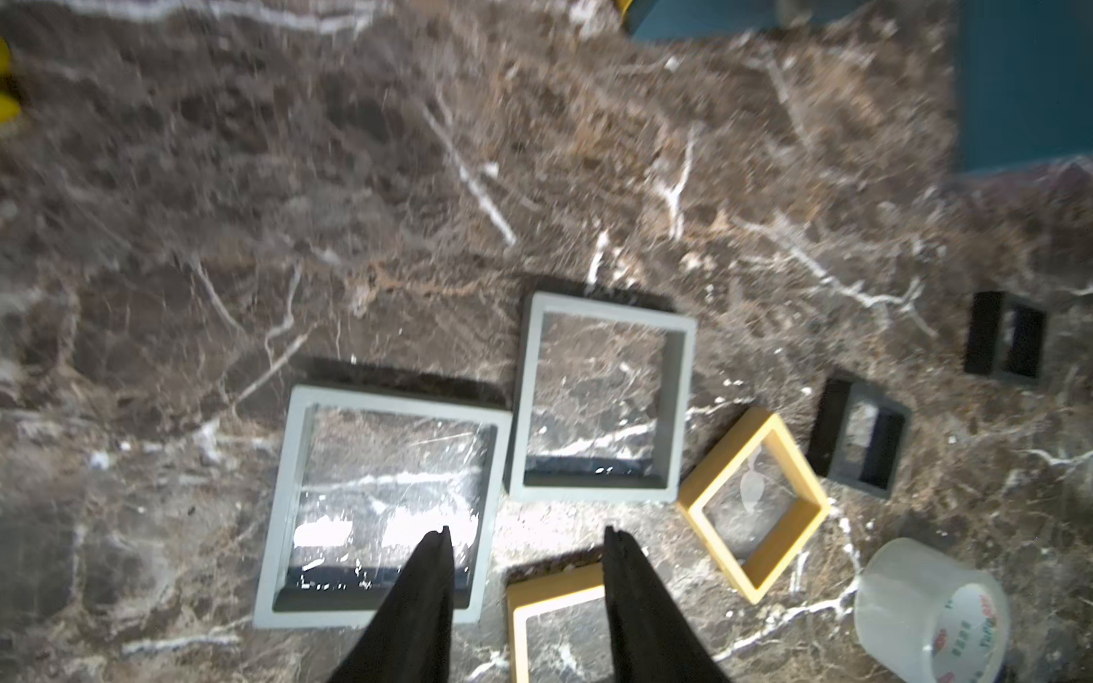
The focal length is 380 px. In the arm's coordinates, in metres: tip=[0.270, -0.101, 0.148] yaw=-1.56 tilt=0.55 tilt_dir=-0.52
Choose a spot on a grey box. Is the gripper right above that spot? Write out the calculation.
Grey box: pixel (529, 485)
Where the gripper would land: (468, 424)
Gap right in the picture ≈ 0.033 m
Gap up in the picture ≈ -0.032 m
Picture right, in the arm's axes = (cos(yaw), sin(yaw)) = (cos(-1.56), sin(-1.56)) = (0.011, -1.000)
Picture up, in the arm's axes = (-sin(yaw), cos(yaw)) = (1.000, 0.011)
Move = gap right * picture right + gap up * picture up = 0.033 * (0.011, -1.000) + (-0.032) * (1.000, 0.011) = (-0.032, -0.033) m
Goal = tip + move = (0.270, -0.101) + (-0.032, -0.033) = (0.238, -0.134) m
Length of the move = sqrt((-0.032)^2 + (-0.033)^2) = 0.046 m
Lined up (within 0.02 m)? 0.046 >= 0.02, so no
